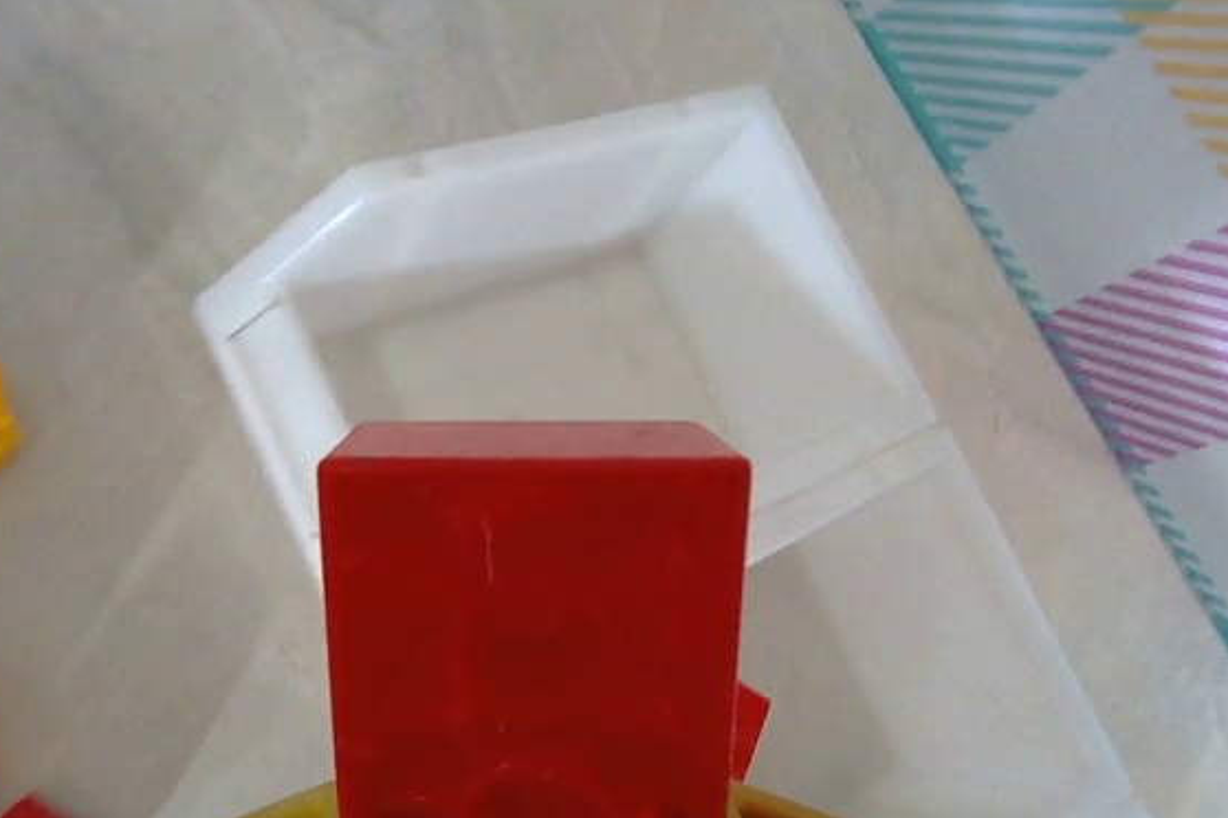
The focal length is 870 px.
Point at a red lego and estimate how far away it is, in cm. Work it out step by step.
Position in the image: (533, 579)
Edges: (337, 726), (731, 726)
Span in pixels = 731 - 337 = 394 px
Real span ≈ 3.0 cm
Distance = focal length · real span / span in pixels = 870 · 3.0 / 394 = 6.6 cm
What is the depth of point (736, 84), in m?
0.379
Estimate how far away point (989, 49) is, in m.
0.398
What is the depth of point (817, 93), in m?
0.395
